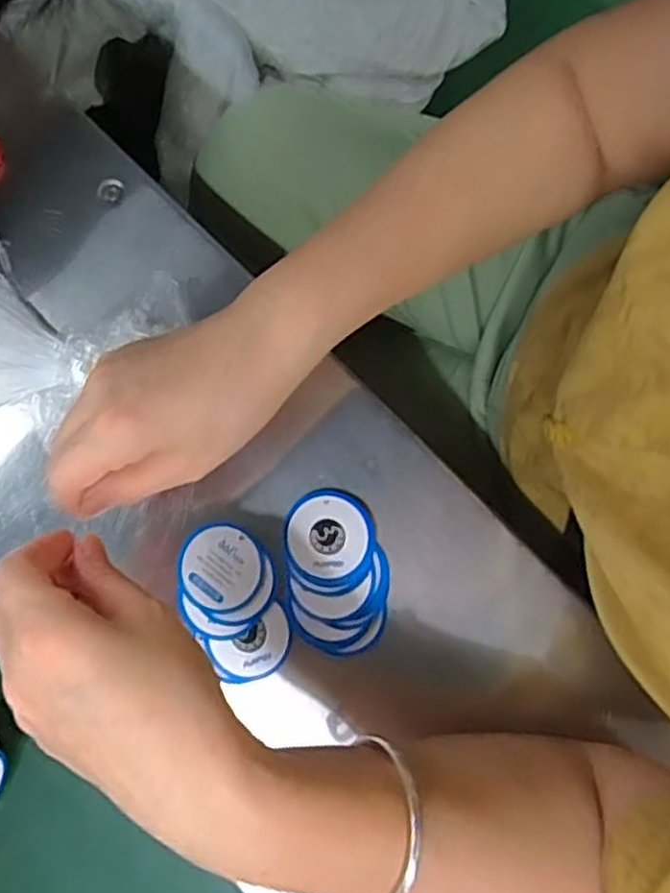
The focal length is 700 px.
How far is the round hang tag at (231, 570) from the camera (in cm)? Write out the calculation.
Edge pixels: (177, 570), (272, 570)
Physical span: about 5.4 cm
Apparent span = 272 - 177 = 95 px
Depth = focal length * physical span / apparent span = 700 * 5.4 / 95 = 39.8 cm
